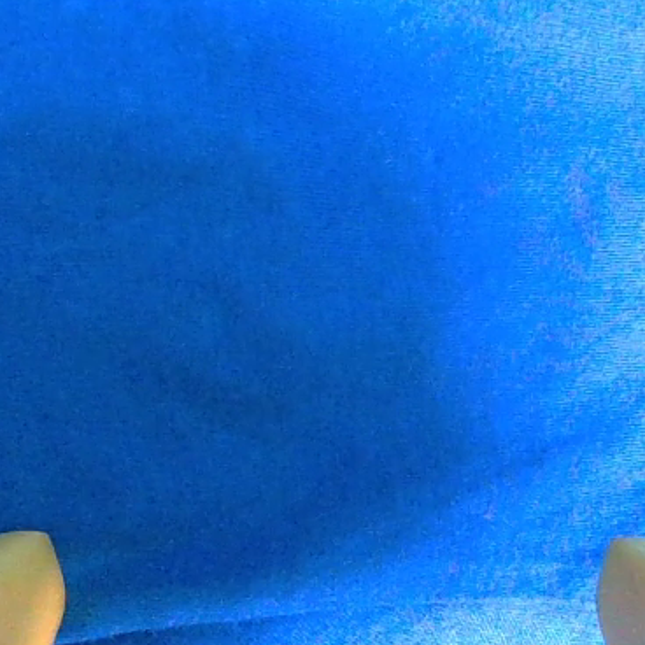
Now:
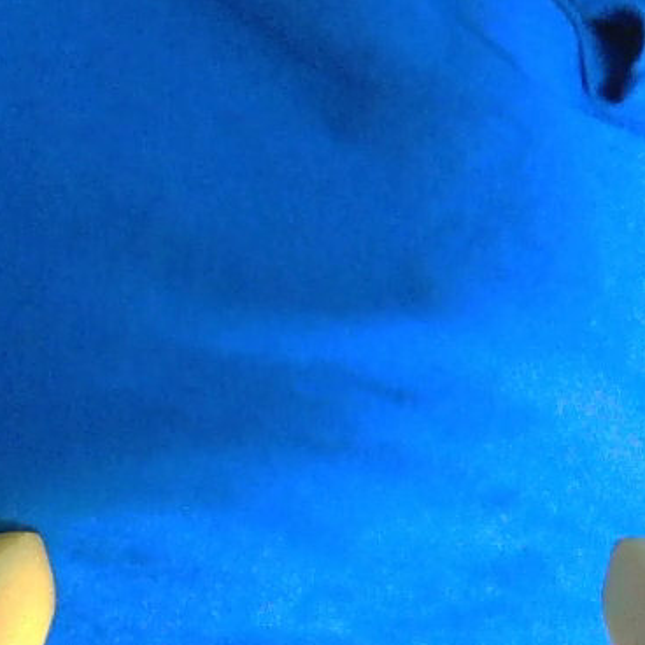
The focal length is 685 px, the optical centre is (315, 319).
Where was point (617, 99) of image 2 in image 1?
out of view
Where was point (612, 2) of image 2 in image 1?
out of view
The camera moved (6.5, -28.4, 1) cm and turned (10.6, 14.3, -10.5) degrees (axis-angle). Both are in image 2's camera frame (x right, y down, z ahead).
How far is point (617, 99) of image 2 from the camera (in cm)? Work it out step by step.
Same point in image 1: out of view, so can't triangulate
Depth ≈ 16.2 cm
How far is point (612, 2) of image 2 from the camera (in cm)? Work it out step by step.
Same point in image 1: out of view, so can't triangulate
Depth ≈ 15.4 cm
